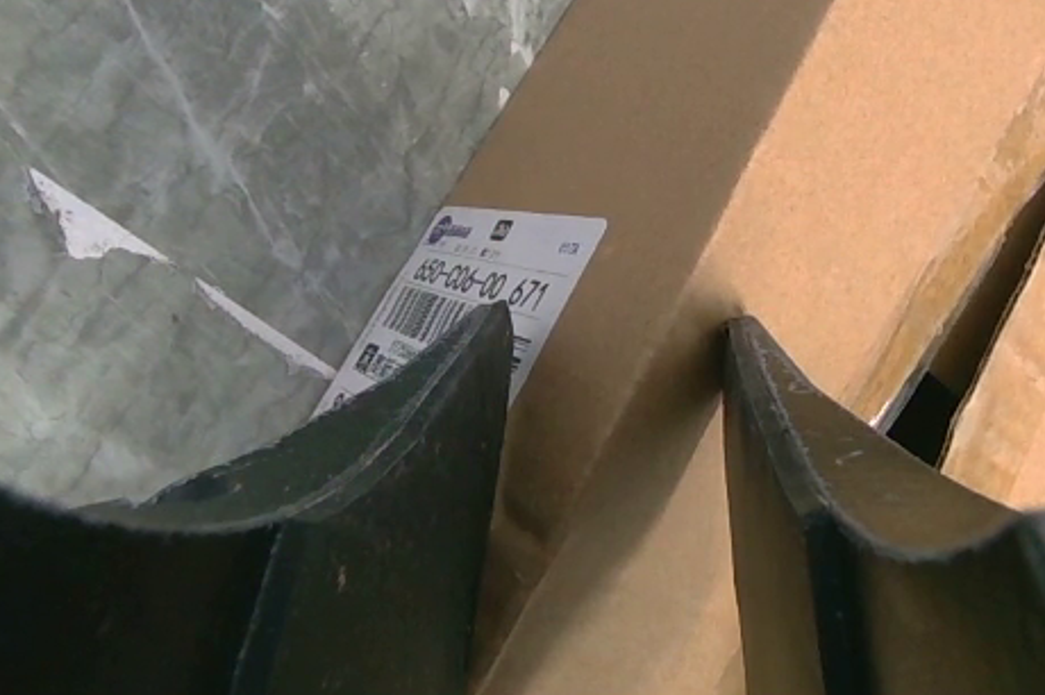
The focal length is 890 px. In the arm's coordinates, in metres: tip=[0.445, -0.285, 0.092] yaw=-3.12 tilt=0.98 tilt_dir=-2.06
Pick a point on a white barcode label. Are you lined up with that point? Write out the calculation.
White barcode label: at (480, 255)
Spot straight below the gripper: (611, 331)
Offset right in the image: about -0.001 m
Offset up in the image: about 0.008 m
Image right, in the arm's axes = (cos(yaw), sin(yaw)) = (cos(-3.12), sin(-3.12)) = (-1.000, -0.022)
Image up, in the arm's axes = (-sin(yaw), cos(yaw)) = (0.022, -1.000)
Move = offset right * image right + offset up * image up = -0.001 * (-1.000, -0.022) + 0.008 * (0.022, -1.000) = (0.001, -0.008) m
New position = tip + move = (0.445, -0.285) + (0.001, -0.008) = (0.446, -0.293) m
Distance to move = sqrt(0.001^2 + (-0.008)^2) = 0.008 m
Lined up (within 0.02 m)? 0.008 < 0.02, so yes
